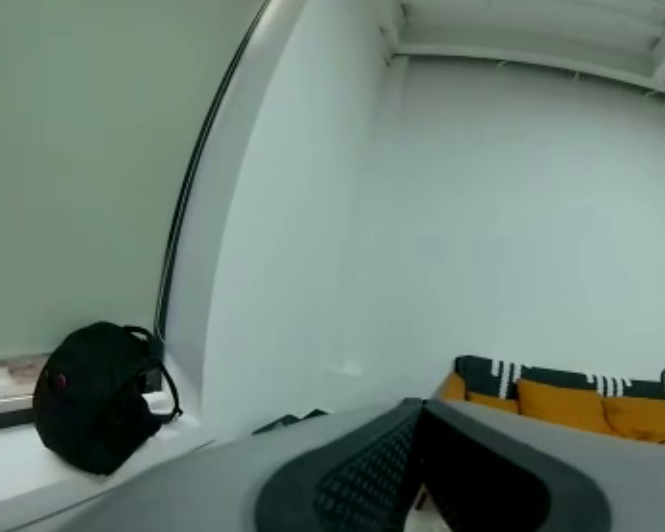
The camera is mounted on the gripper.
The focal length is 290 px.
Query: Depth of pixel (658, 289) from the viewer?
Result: Close to 1.066 meters.
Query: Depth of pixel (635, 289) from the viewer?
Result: Close to 1.142 meters.
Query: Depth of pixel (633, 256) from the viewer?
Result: Close to 1.159 meters.
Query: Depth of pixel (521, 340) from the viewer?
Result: Close to 1.438 meters.
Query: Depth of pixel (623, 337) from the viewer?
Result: Close to 1.154 meters.
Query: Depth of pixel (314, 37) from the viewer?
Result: Close to 1.140 meters.
